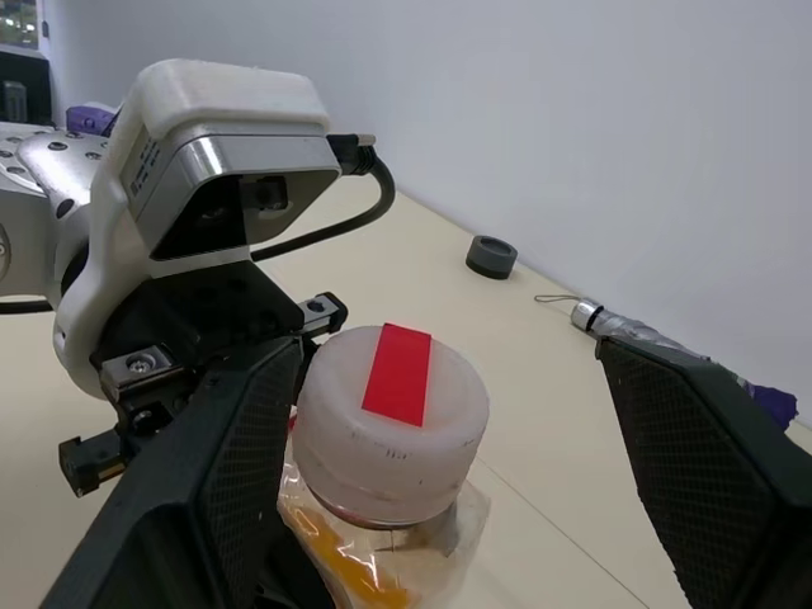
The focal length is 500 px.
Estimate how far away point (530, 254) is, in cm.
71.5
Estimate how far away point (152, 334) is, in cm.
14.2
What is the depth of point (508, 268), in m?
0.651
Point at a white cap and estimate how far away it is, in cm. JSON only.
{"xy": [385, 472], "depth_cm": 10.1}
